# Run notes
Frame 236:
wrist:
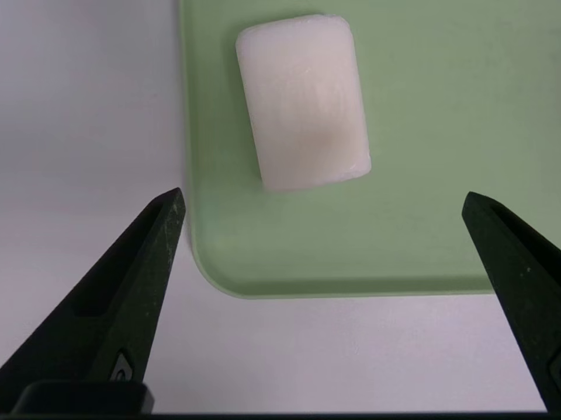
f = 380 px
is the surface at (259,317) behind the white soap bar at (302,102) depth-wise Yes.
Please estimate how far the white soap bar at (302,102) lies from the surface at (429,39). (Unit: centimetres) 8.9
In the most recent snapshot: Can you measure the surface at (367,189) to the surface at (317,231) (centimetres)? 4.0
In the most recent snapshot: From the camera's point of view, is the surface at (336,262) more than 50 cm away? No.
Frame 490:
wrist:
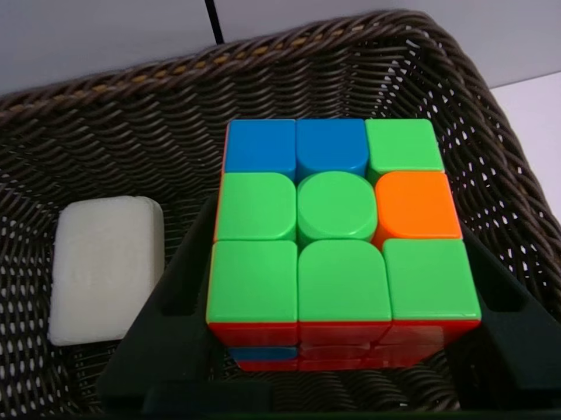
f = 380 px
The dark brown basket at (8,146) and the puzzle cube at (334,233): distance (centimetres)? 20.2
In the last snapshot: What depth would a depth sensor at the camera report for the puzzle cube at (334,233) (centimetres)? 8.7
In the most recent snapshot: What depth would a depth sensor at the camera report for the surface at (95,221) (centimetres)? 24.3
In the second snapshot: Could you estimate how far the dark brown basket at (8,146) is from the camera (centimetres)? 20.5
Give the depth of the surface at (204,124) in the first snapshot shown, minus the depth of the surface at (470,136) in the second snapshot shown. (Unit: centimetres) 3.1
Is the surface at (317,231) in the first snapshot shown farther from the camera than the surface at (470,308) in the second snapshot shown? Yes.
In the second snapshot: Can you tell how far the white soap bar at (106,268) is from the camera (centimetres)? 23.2
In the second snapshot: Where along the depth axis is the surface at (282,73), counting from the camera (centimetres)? 20.7
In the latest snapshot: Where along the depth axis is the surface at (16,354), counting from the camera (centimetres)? 20.8
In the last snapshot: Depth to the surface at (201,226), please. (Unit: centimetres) 10.7
